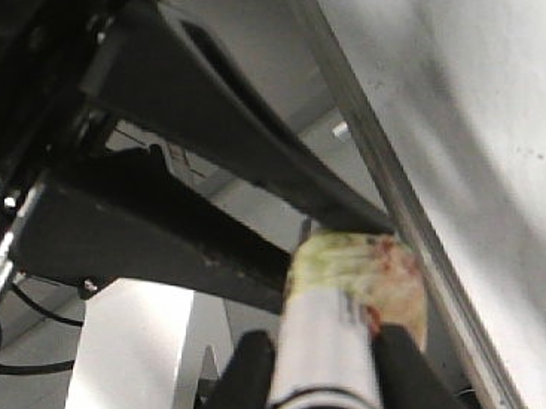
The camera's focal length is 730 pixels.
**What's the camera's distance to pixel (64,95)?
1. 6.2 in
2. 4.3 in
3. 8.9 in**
1

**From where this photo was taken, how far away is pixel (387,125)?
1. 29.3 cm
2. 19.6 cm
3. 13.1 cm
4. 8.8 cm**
1

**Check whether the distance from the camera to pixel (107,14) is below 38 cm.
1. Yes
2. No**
1

